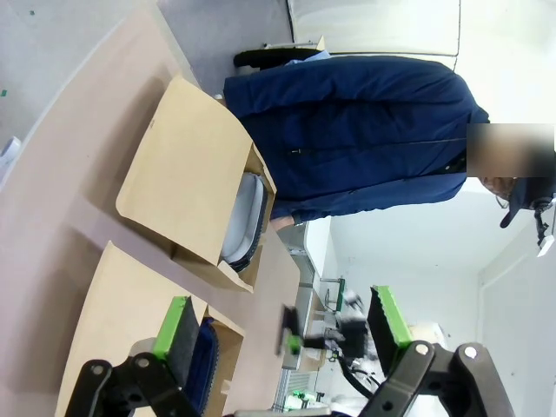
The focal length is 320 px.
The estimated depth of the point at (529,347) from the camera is 2.32 m.
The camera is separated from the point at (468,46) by 2.61 m.
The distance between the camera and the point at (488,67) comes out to 2.67 m.
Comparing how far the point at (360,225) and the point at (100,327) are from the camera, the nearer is the point at (100,327).
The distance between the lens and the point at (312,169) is 0.78 m.
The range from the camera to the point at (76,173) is 0.31 m.
